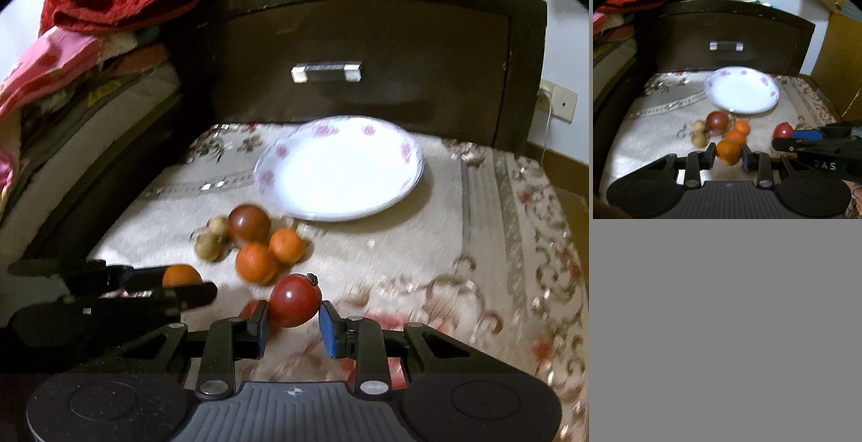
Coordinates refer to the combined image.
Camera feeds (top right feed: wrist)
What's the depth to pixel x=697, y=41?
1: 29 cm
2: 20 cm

1

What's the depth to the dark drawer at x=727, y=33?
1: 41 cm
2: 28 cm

2

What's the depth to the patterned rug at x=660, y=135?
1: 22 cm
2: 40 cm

1

